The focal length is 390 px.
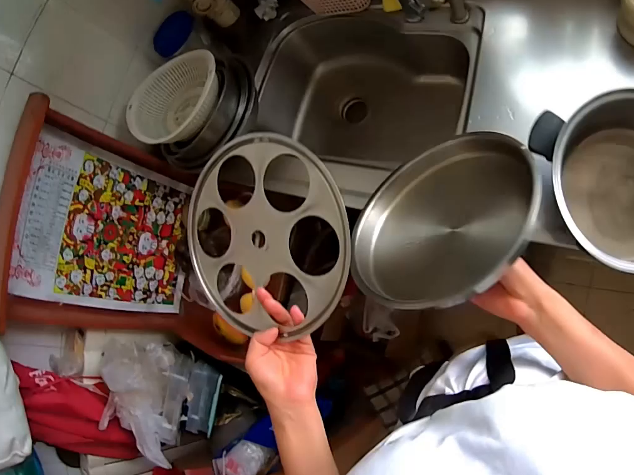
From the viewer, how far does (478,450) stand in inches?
8.58

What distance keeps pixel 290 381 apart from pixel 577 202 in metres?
0.498

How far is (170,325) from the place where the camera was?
99.4 centimetres

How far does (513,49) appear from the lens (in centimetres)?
91.6

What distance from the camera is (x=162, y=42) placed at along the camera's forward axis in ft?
2.699

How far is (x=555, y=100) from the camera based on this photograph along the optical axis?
0.991 meters

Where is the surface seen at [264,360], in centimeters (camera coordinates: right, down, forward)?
(-6.5, 14.5, 43.5)

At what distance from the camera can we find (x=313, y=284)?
42.6 cm

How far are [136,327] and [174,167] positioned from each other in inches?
17.36

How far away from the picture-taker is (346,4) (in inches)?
29.57

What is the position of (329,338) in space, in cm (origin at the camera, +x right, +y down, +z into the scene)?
(3.4, 33.7, 125.6)

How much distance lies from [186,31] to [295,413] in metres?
0.854

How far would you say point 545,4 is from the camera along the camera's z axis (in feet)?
2.239

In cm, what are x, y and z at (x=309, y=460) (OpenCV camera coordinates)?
(-1.9, 25.5, 38.7)

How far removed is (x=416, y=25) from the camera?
720 mm

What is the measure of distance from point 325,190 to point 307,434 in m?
0.271
